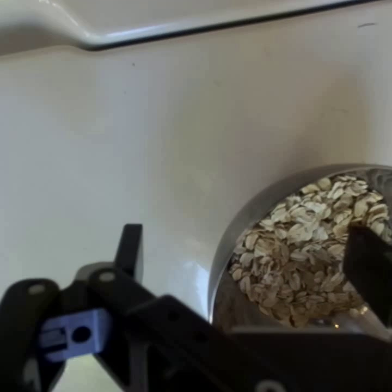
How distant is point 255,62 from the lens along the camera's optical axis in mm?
205

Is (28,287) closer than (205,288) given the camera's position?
Yes

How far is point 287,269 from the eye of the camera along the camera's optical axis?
0.772ft

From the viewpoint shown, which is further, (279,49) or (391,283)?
(279,49)

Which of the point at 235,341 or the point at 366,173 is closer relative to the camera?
the point at 235,341

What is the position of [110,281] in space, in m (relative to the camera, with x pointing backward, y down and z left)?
(-0.113, 0.024, 0.024)

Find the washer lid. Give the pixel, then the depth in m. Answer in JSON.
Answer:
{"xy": [7, 179], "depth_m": 0.195}

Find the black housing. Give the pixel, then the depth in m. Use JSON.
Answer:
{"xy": [317, 359], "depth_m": 0.089}

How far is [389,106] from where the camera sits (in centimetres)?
22.7

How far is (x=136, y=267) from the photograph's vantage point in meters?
0.128

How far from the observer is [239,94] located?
208 millimetres

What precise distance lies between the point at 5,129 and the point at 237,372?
0.543 ft

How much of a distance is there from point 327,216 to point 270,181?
0.123ft

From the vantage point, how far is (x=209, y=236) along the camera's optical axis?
22.9 cm

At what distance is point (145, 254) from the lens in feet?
0.735

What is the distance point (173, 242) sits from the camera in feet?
0.739

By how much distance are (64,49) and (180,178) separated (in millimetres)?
85

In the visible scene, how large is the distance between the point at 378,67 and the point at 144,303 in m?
0.188

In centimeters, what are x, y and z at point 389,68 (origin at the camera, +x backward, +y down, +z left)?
(-22.1, -6.8, -10.2)
